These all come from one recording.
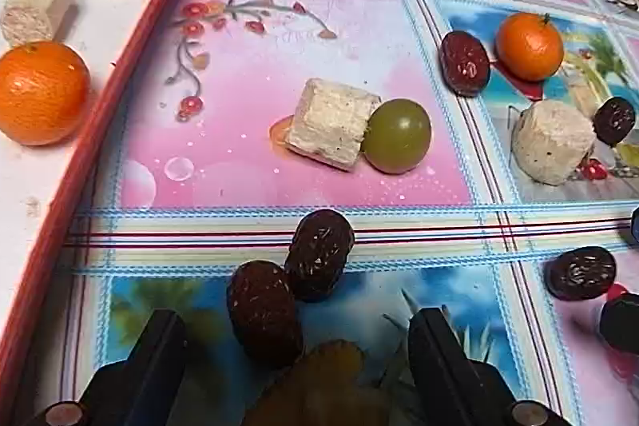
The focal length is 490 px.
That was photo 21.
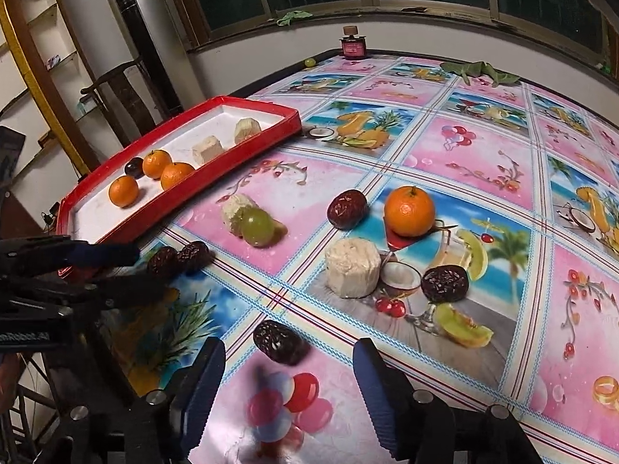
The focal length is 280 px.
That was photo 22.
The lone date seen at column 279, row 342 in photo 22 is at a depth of 13.1 cm.
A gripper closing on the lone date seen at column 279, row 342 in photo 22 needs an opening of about 1.8 cm.
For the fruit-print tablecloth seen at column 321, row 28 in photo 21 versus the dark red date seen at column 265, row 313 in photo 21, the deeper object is the fruit-print tablecloth.
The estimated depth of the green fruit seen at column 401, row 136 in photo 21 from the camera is 15.8 cm.
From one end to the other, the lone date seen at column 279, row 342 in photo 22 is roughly 3.0 cm.
